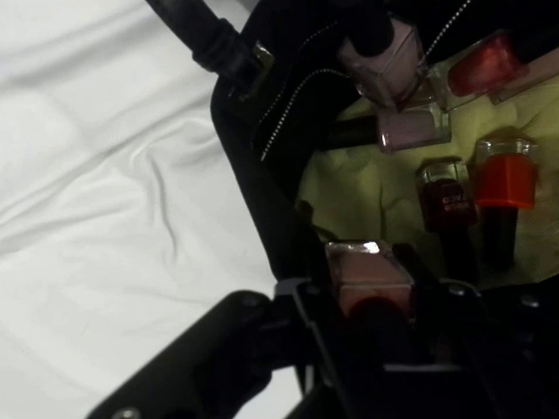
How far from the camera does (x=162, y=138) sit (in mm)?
331

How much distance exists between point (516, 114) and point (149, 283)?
326 millimetres

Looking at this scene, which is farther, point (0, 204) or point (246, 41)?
point (0, 204)

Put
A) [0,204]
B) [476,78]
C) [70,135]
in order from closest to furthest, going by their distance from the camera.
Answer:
[476,78]
[70,135]
[0,204]

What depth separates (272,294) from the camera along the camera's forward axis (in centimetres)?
38.5

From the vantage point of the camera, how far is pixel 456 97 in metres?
0.239

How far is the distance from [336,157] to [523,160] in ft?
0.382

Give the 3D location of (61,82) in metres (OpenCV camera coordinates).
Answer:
(-0.163, -0.095, 0.321)

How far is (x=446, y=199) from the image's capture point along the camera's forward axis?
11.08 inches

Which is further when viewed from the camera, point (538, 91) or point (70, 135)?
point (70, 135)

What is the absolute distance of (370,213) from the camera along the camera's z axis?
1.023 ft

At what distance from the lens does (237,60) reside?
0.164 m

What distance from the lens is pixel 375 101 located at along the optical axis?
0.223 meters

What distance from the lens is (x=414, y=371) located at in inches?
3.76

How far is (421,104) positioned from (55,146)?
0.280 metres

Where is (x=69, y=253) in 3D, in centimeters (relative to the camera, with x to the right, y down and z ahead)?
(-19.2, 4.0, 39.2)

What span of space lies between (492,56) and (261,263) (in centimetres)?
23.5

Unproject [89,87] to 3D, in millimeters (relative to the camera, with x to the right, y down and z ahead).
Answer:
(-141, -91, 321)

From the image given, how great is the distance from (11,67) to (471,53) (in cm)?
31.6

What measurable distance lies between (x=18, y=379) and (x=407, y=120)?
1.628 ft

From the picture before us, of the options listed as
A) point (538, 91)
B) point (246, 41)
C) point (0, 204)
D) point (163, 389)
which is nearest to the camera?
point (163, 389)

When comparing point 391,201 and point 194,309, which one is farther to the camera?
point 194,309

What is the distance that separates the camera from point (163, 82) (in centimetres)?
31.3
